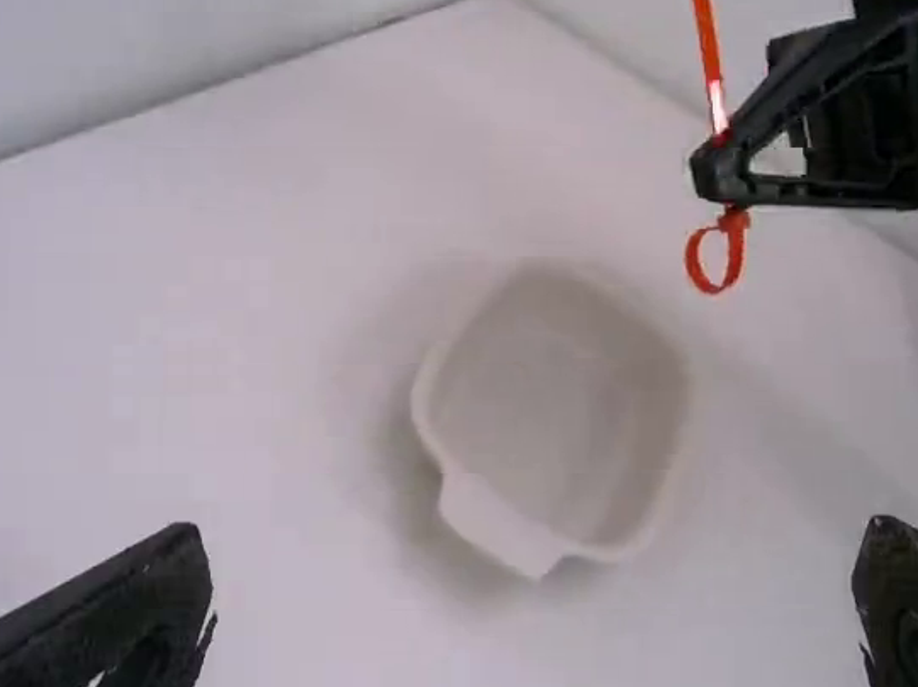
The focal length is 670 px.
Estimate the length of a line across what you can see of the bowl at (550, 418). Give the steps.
Actual size ≈ 13.9 cm
Opposite edges: (447, 344), (659, 511)
Apparent size = √((659 - 447)² + (511 - 344)²) = 270 px
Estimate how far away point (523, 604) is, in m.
0.311
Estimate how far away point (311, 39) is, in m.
0.579
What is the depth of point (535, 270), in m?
0.429
